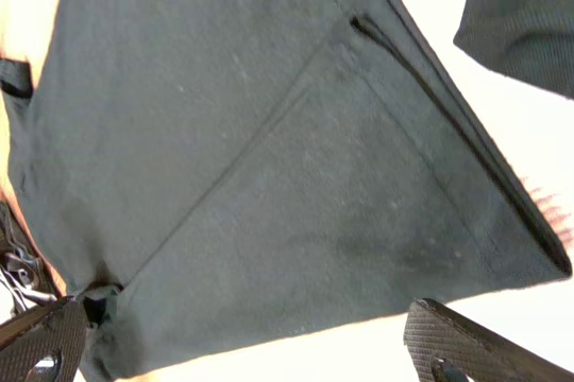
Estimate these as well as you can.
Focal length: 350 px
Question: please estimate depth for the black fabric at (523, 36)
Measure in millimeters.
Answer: That's 111 millimeters.

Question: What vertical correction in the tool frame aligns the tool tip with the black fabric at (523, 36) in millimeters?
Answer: Go 70 millimeters up.

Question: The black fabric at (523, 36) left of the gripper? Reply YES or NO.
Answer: NO

